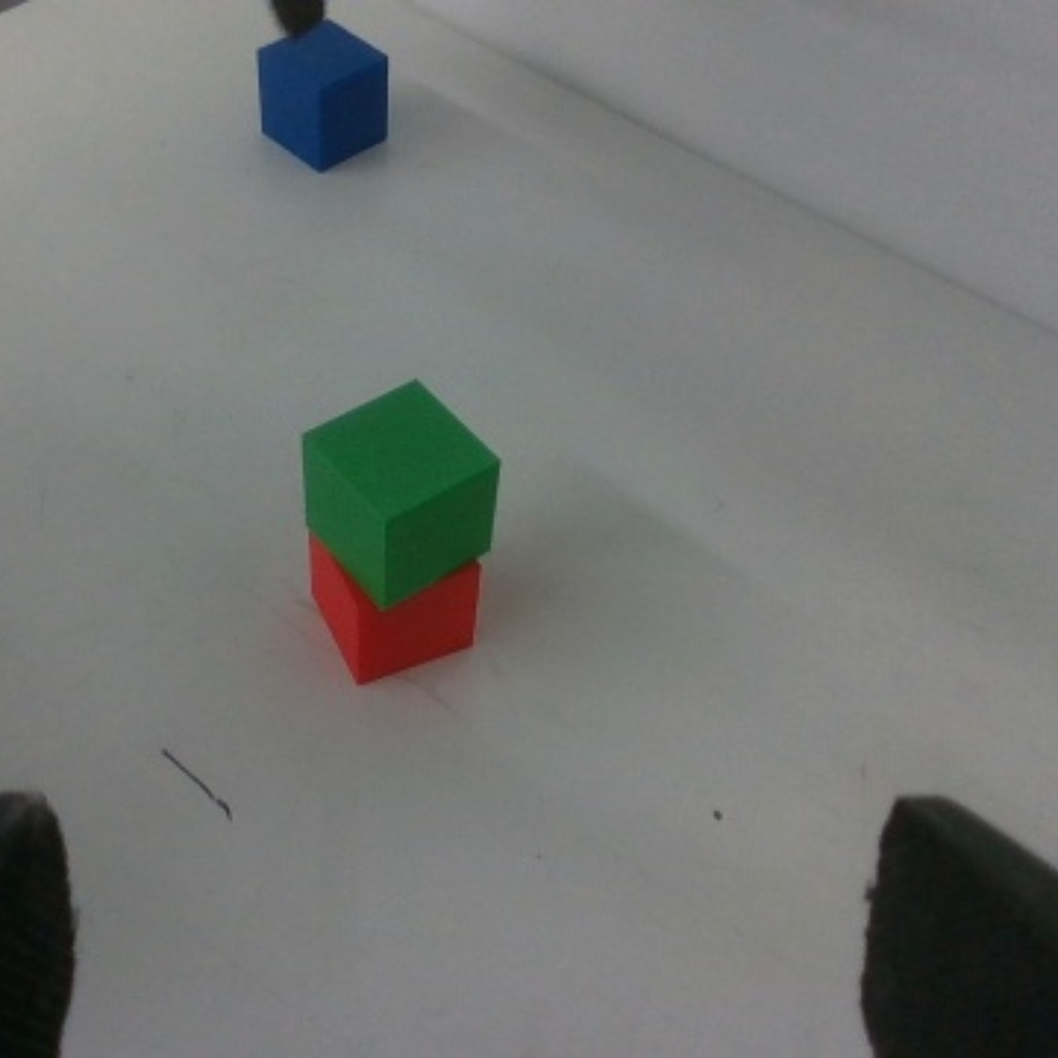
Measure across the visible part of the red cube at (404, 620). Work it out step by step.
Physical size ≈ 6.2 cm
Opposite edges: (319, 607), (475, 632)
Size in the image = √((475 − 319)² + (632 − 607)²) = 158 px
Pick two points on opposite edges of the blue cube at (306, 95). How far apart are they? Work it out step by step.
Physical size ≈ 6.7 cm
Opposite edges: (263, 95), (386, 95)
Size in the image = 386 − 263 = 123 px
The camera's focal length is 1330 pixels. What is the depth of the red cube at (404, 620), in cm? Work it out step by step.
Depth = focal length × physical size / size in the image = 1330 × 6.2 / 158 = 52.2 cm
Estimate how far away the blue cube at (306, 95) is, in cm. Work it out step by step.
Depth = focal length × physical size / size in the image = 1330 × 6.7 / 123 = 72.4 cm
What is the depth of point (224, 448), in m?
0.59
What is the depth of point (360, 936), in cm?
45.4
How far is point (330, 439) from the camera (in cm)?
45.6
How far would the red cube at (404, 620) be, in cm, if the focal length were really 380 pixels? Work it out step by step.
Depth = focal length × physical size / size in the image = 380 × 6.2 / 158 = 14.9 cm
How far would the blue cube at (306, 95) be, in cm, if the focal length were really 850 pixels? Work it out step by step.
Depth = focal length × physical size / size in the image = 850 × 6.7 / 123 = 46.3 cm
